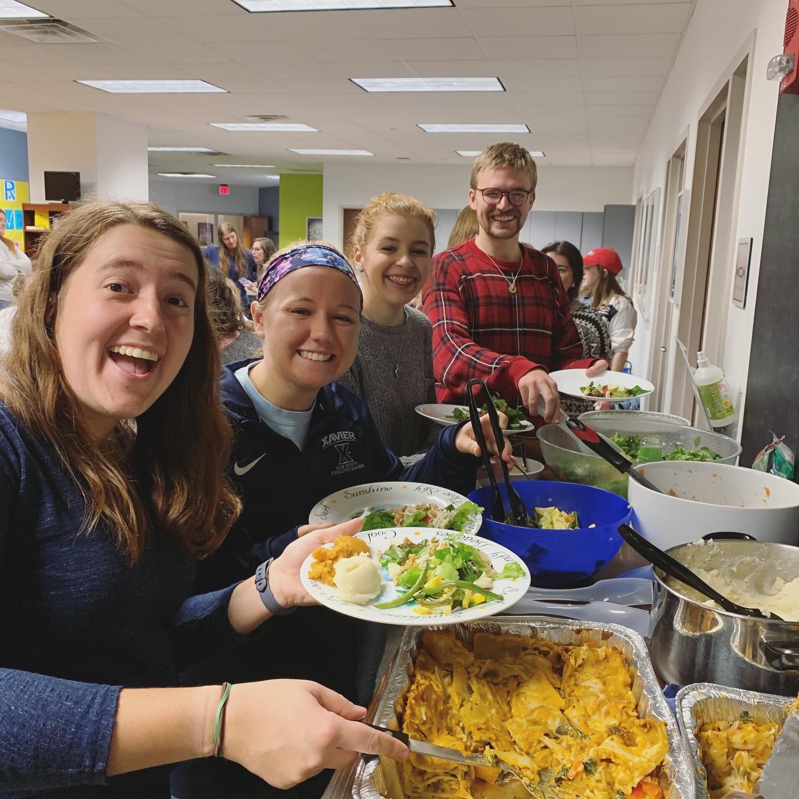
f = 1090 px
**Question:** distance from the black tongs near (486, 458) to the white ceramic plate near (392, 591)?
**Answer:** 0.37 metres

**Question:** Find the distance between the plate with salad near (415, 577) and the purple tie-dye headband near (301, 261).
**Answer:** 0.60 metres

**Question:** Estimate, in the real 3D scene, the distance from the spot at pixel (87, 310) to the spot at pixel (793, 62).
**Answer:** 1.16 metres

**Question:** How far does the camera sit from the white ceramic plate near (392, 591)?
**Answer:** 1.36 metres

**Question:** Checking: how far is the purple tie-dye headband from my camera right now?
**Answer:** 1.72 metres

**Question:** What's the depth of the plate with salad near (415, 577) in this frame?
**Answer:** 1.36 metres

**Question:** From the camera's point of view, is the black tongs near (486, 458) more than 1 metre away? Answer yes or no.
**Answer:** Yes

**Question:** Range to the spot at pixel (87, 310)?
**Answer:** 1.33 metres

